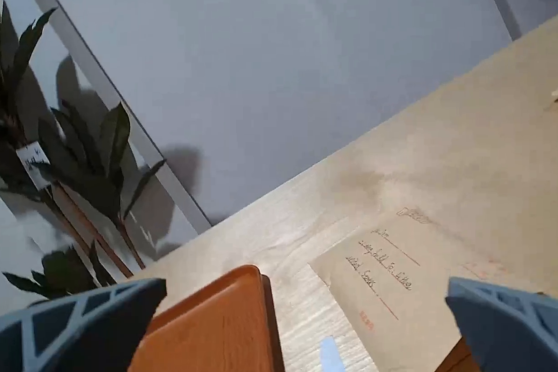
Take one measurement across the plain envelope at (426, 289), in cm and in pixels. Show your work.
Actual span ~ 8.2 cm
Opposite edges: (357, 334), (481, 254)
Span in the image = sqrt((481 - 357)**2 + (334 - 254)**2) = 148 px
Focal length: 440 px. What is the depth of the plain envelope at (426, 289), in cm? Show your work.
Depth = focal length * actual span / span in the image = 440 * 8.2 / 148 = 24.4 cm
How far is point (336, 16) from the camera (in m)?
1.441
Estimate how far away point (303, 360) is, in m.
0.275
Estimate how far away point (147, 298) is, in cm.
10.1
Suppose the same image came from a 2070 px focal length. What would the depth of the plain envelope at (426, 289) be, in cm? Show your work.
Depth = focal length * actual span / span in the image = 2070 * 8.2 / 148 = 114.7 cm
